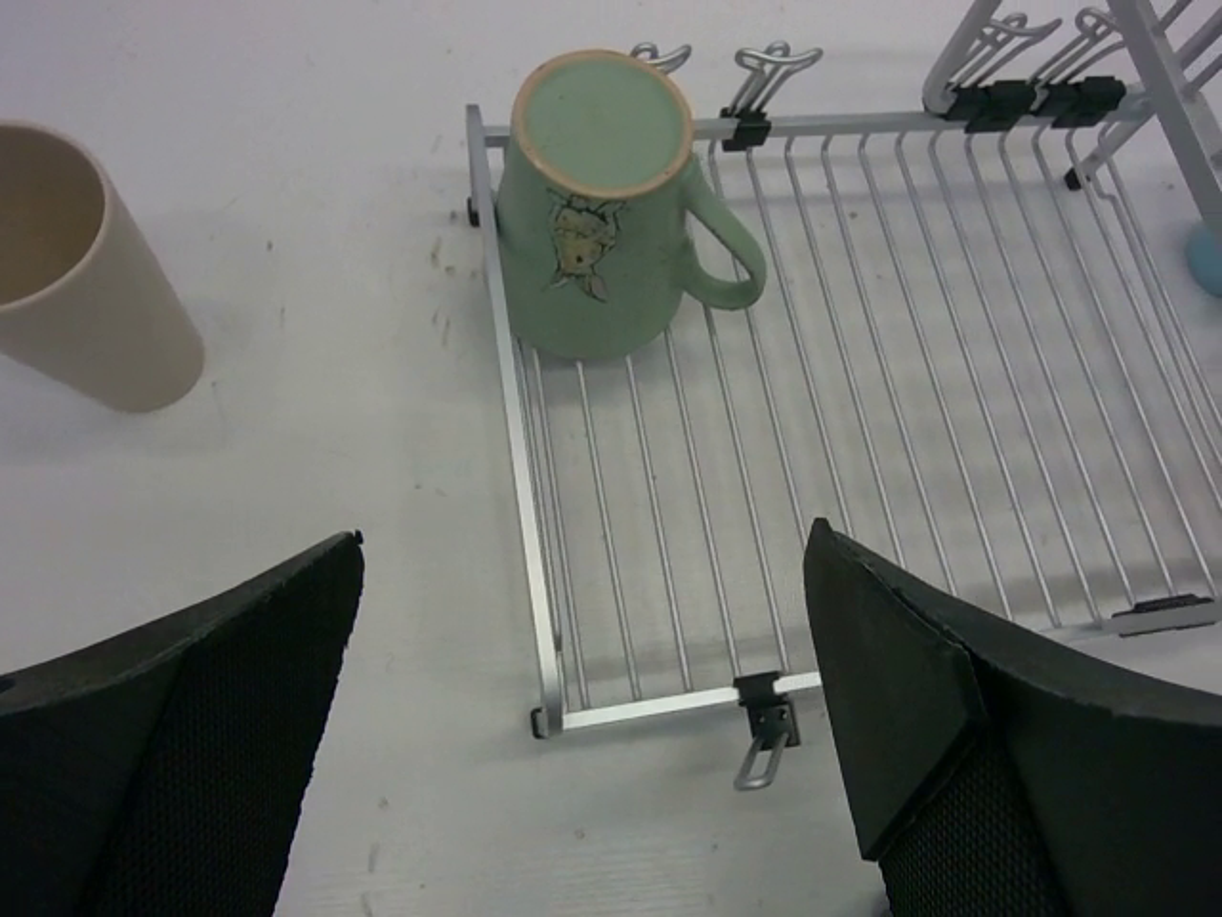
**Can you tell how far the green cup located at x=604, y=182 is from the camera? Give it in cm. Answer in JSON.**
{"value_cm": 28.4}

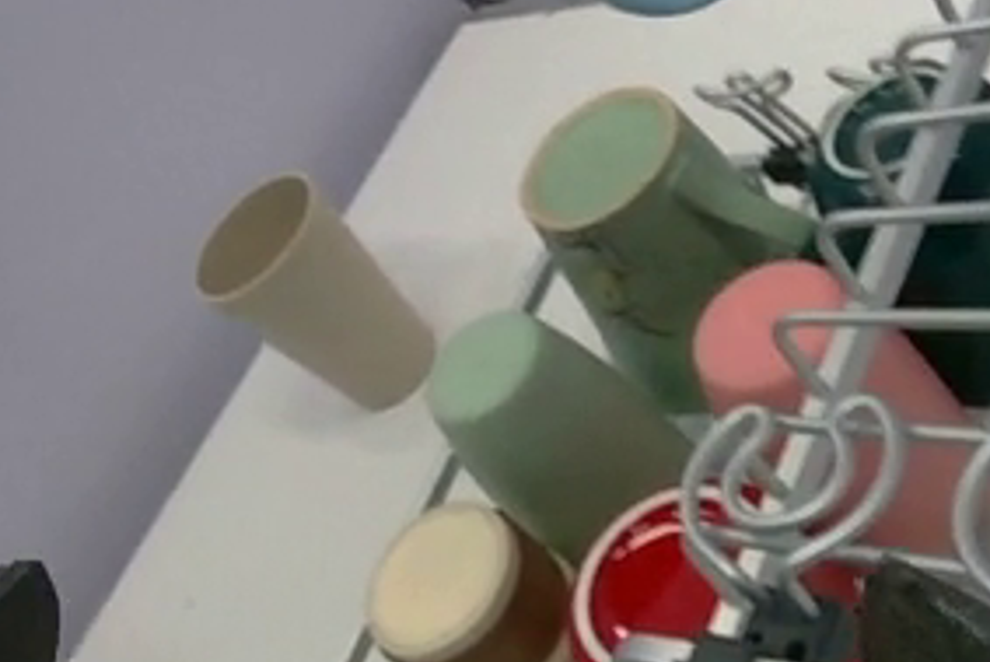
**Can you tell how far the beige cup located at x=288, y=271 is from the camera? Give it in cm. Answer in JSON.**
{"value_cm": 70.9}

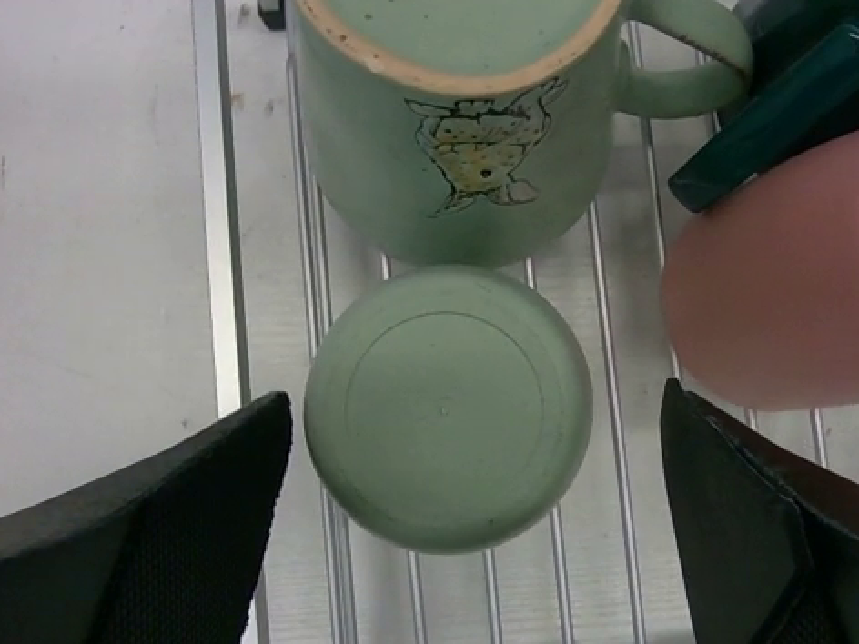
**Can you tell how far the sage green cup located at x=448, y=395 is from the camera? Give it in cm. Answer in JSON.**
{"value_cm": 13.2}

